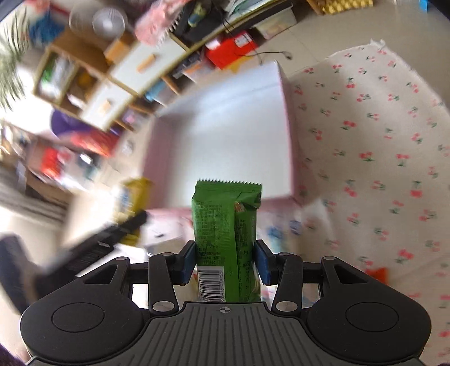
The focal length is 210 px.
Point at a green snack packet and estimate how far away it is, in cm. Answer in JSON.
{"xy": [226, 225], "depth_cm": 11.7}
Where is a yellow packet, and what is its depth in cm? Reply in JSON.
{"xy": [138, 191], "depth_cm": 23.8}
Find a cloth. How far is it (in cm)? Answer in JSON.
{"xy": [380, 141], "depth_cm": 17.4}
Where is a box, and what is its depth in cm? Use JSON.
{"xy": [225, 135], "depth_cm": 30.3}
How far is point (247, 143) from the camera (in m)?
0.276
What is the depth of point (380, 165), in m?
0.170
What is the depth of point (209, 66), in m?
0.927
